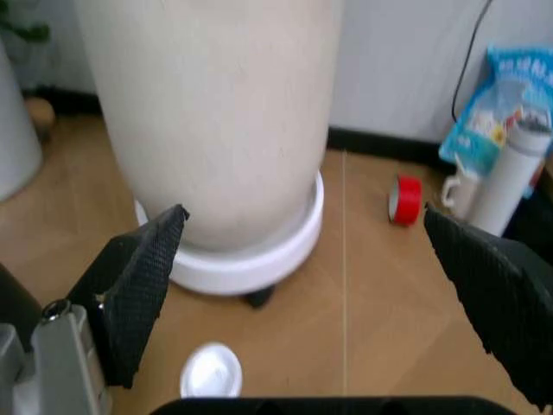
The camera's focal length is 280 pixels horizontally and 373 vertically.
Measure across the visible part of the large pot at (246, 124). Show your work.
Actual size ≈ 35.4 cm
Edges: (107, 124), (327, 124)
Size in pixels = 327 − 107 = 220 px
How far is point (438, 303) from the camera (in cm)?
55.5
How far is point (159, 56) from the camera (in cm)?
33.0
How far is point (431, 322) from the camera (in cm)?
52.7
